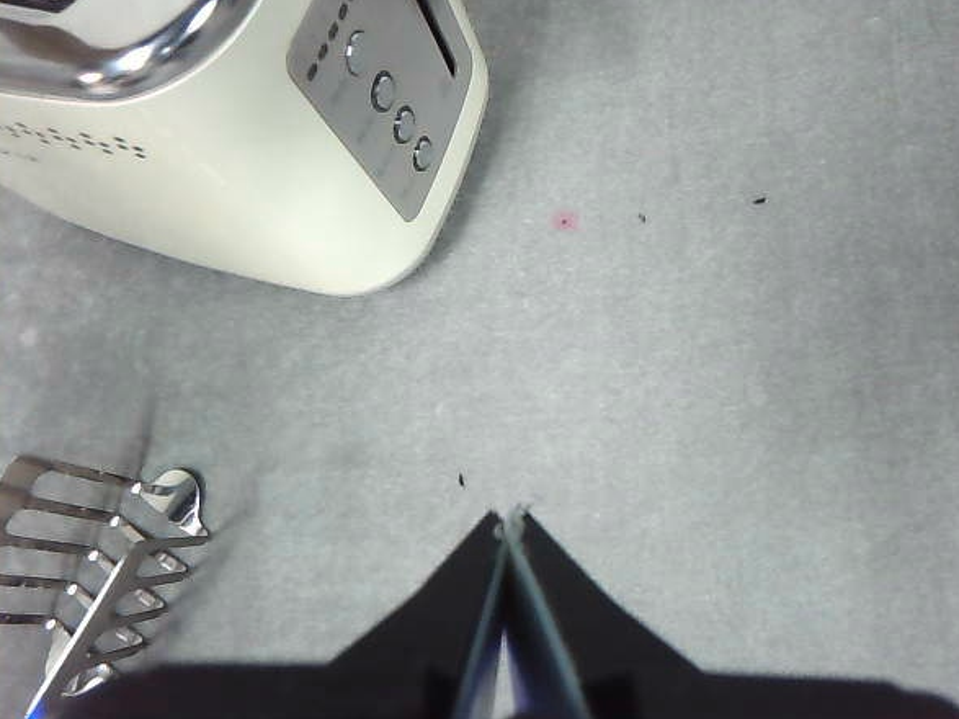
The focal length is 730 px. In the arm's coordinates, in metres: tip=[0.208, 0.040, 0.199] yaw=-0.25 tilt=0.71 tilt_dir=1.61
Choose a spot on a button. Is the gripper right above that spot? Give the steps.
Button: at (404, 128)
Going straight down, the gripper lands at: (621, 579)
Error right in the picture ≈ -0.070 m
Error up in the picture ≈ 0.165 m
Picture right, in the arm's axes = (cos(yaw), sin(yaw)) = (cos(-0.25), sin(-0.25)) = (0.969, -0.247)
Picture up, in the arm's axes = (-sin(yaw), cos(yaw)) = (0.247, 0.969)
Move = error right * picture right + error up * picture up = -0.070 * (0.969, -0.247) + 0.165 * (0.247, 0.969) = (-0.027, 0.177) m
New position = tip + move = (0.208, 0.040) + (-0.027, 0.177) = (0.181, 0.217) m
Distance to move = sqrt((-0.027)^2 + 0.177^2) = 0.179 m
Lined up (within 0.02 m)? 0.179 >= 0.02, so no
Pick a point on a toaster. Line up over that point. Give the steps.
Toaster: at (281, 139)
Going straight down, the gripper lands at: (621, 579)
Error right in the picture ≈ -0.089 m
Error up in the picture ≈ 0.128 m
Picture right, in the arm's axes = (cos(yaw), sin(yaw)) = (cos(-0.25), sin(-0.25)) = (0.969, -0.247)
Picture up, in the arm's axes = (-sin(yaw), cos(yaw)) = (0.247, 0.969)
Move = error right * picture right + error up * picture up = -0.089 * (0.969, -0.247) + 0.128 * (0.247, 0.969) = (-0.055, 0.146) m
New position = tip + move = (0.208, 0.040) + (-0.055, 0.146) = (0.153, 0.186) m
Distance to move = sqrt((-0.055)^2 + 0.146^2) = 0.156 m
Lined up already (within 0.02 m)? 0.156 >= 0.02, so no
